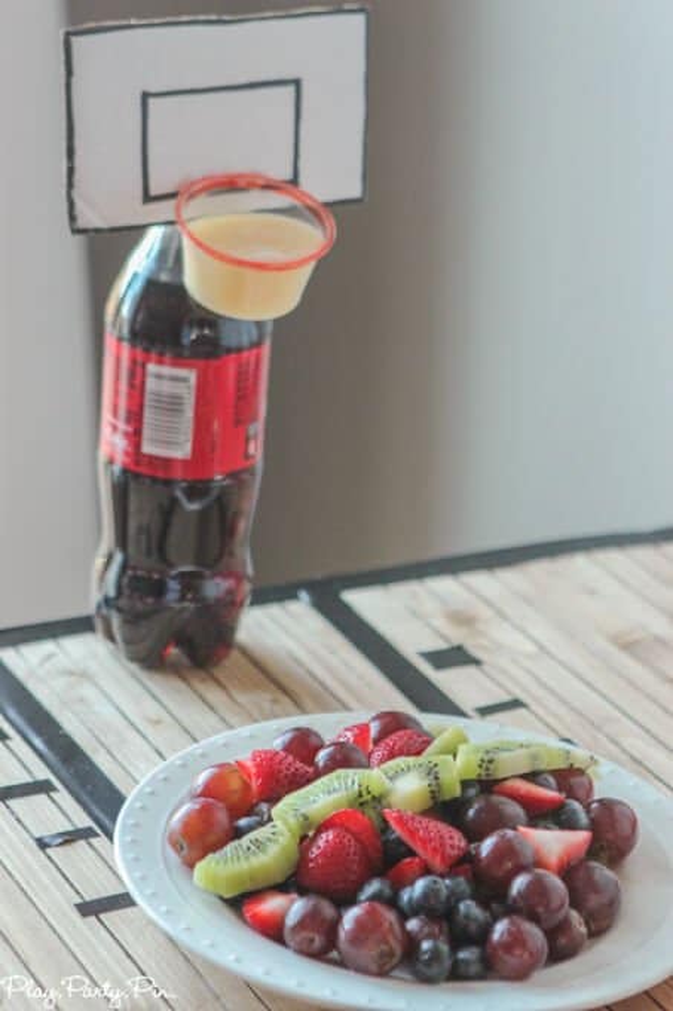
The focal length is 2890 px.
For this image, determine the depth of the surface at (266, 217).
In this image, the depth of the surface at (266, 217) is roughly 45.4 inches.
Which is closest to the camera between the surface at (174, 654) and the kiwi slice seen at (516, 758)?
Of the surface at (174, 654) and the kiwi slice seen at (516, 758), the camera is closer to the kiwi slice seen at (516, 758).
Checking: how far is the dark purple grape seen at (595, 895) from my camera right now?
The camera sees the dark purple grape seen at (595, 895) at a depth of 38.3 inches.
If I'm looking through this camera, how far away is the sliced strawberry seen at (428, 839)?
The sliced strawberry seen at (428, 839) appears at a camera distance of 37.8 inches.
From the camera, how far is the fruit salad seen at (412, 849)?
The fruit salad seen at (412, 849) is at a depth of 38.0 inches.
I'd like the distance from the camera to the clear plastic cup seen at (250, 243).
In camera coordinates, the clear plastic cup seen at (250, 243) has a depth of 45.5 inches.
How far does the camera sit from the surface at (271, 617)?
The surface at (271, 617) lies at roughly 49.3 inches from the camera.
